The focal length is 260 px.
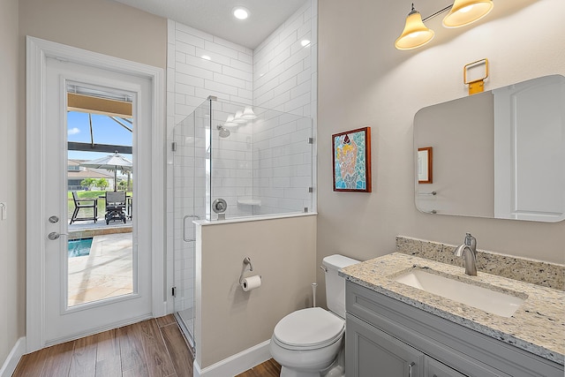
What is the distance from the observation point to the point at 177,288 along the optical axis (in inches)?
99.3

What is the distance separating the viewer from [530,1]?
1129mm

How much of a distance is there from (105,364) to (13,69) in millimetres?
2186

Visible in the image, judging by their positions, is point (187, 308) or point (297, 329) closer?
point (297, 329)

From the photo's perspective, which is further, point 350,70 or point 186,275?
point 186,275

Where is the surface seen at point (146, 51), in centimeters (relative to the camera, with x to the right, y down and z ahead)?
(-127, -127, 242)

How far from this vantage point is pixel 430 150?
4.83ft

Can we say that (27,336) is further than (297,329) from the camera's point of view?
Yes

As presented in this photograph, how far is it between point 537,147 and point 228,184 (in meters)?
1.69

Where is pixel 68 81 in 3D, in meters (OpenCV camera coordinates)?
(-1.79, -0.89, 2.17)

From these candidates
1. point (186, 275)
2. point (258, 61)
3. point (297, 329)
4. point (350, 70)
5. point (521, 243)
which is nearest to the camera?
point (521, 243)

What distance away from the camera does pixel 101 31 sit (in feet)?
7.29

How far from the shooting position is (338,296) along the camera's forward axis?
1783mm

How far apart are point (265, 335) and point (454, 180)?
166 cm

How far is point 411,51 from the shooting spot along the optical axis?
1.55m

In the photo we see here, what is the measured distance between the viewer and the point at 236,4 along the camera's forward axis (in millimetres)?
2314

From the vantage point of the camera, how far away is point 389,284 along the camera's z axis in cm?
112

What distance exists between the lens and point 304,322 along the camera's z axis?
1.66 meters

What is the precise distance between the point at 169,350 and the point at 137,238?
3.34ft

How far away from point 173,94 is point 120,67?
0.46 m

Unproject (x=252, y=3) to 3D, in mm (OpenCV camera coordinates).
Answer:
(-270, -1643, 2303)

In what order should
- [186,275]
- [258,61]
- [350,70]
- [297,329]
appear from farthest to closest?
[258,61], [186,275], [350,70], [297,329]

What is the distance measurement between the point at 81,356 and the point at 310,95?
2.77m
